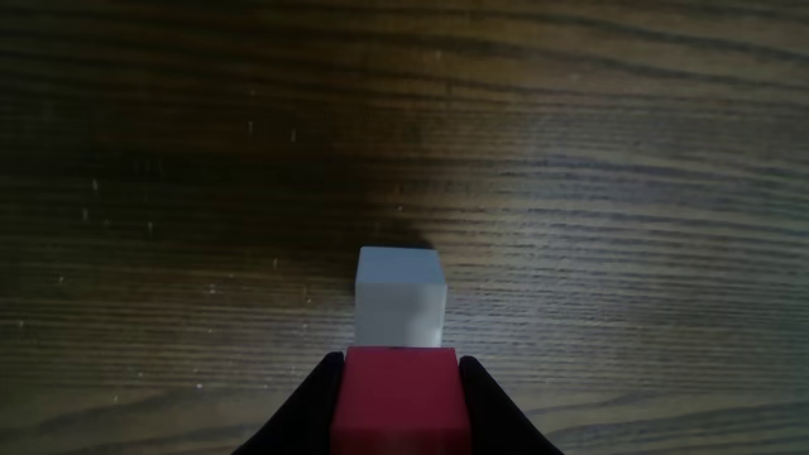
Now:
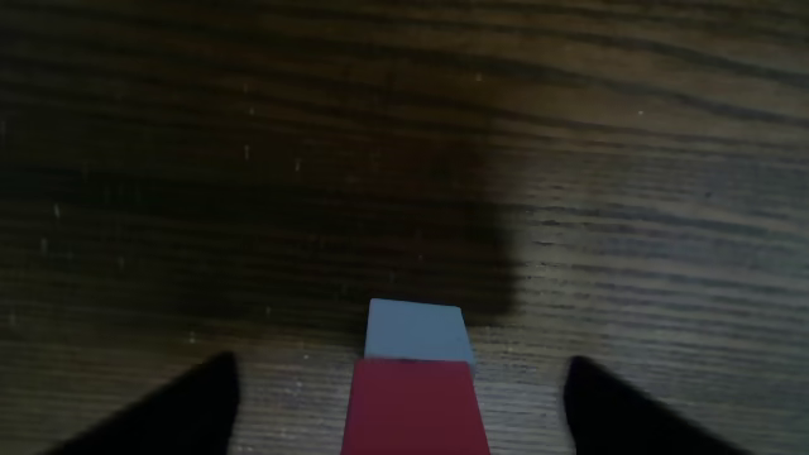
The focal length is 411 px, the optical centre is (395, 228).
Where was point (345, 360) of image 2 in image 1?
[343, 302]
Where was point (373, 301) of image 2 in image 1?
[363, 249]
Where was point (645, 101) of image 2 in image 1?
[577, 67]
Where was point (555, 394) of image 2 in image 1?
[525, 323]
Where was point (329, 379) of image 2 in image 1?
[330, 320]
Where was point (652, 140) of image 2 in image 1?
[587, 99]
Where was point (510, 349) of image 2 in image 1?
[481, 285]
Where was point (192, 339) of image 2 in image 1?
[212, 290]
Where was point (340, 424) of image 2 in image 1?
hidden
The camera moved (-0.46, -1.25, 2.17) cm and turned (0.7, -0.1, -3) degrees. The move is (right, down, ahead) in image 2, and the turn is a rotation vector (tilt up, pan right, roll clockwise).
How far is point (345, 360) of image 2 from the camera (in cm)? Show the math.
In image 1: (343, 302)
Lens distortion: small
With the camera's turn undone = (343, 302) rotated by (-0.7, 0.1, 3) degrees = (340, 304)
Shift in y = 304 − 360 = -56 px
Pixels from centre = 304 − 228 = 76 px
Depth = (focal length × move down − pixels from centre × move ahead) / shift = (411 × (-1.25) − 76 × 2.17) / (-56) = (-513.75 − 164.92) / (-56) = -678.67 / (-56) = 12.1 cm
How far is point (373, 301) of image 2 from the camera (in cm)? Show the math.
In image 1: (363, 249)
Lens distortion: small
With the camera's turn undone = (363, 249) rotated by (-0.7, 0.1, 3) degrees = (363, 252)
Shift in y = 252 − 301 = -49 px
Pixels from centre = 252 − 228 = 24 px
Depth = (focal length × move down − pixels from centre × move ahead) / shift = (411 × (-1.25) − 24 × 2.17) / (-49) = (-513.75 − 52.08) / (-49) = -565.83 / (-49) = 11.5 cm
